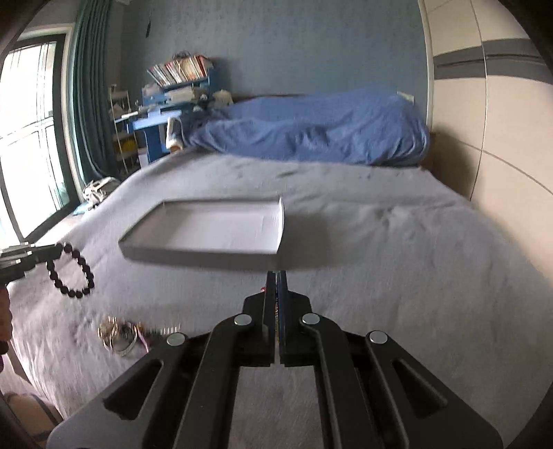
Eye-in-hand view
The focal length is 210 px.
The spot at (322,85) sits 146.1 centimetres from the camera.
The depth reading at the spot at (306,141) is 95.7 centimetres.
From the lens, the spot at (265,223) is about 43.0 centimetres away.
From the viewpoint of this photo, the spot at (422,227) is 39.6 centimetres away.
